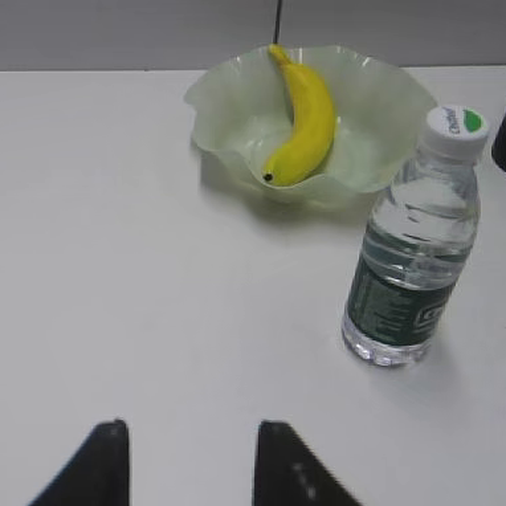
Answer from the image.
<question>Based on the image, is the bottle at (424, 217) less than 100 mm across?</question>
<answer>yes</answer>
<question>To be centred horizontally in the shot, must the bottle at (424, 217) move to the right or to the left?</question>
<answer>left</answer>
